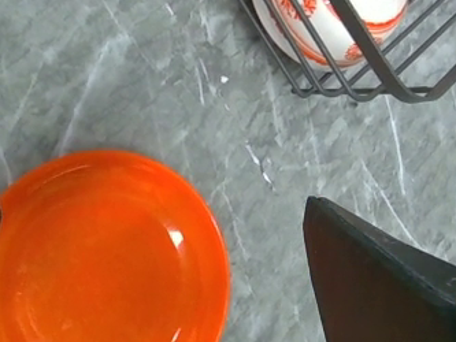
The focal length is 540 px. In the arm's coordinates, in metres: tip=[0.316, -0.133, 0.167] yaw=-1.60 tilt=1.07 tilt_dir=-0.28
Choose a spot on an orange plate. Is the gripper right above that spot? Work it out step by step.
Orange plate: at (97, 327)
Where the gripper would land: (45, 208)
Gap right in the picture ≈ 0.033 m
Gap up in the picture ≈ -0.064 m
Picture right, in the arm's axes = (cos(yaw), sin(yaw)) = (cos(-1.60), sin(-1.60)) = (-0.029, -1.000)
Picture up, in the arm's axes = (-sin(yaw), cos(yaw)) = (1.000, -0.029)
Move = gap right · picture right + gap up · picture up = 0.033 · (-0.029, -1.000) + (-0.064) · (1.000, -0.029) = (-0.065, -0.031) m
Goal = tip + move = (0.316, -0.133) + (-0.065, -0.031) = (0.251, -0.164) m
Length of the move = √((-0.065)² + (-0.031)²) = 0.072 m
Lined up (within 0.02 m)? 0.072 ≥ 0.02, so no
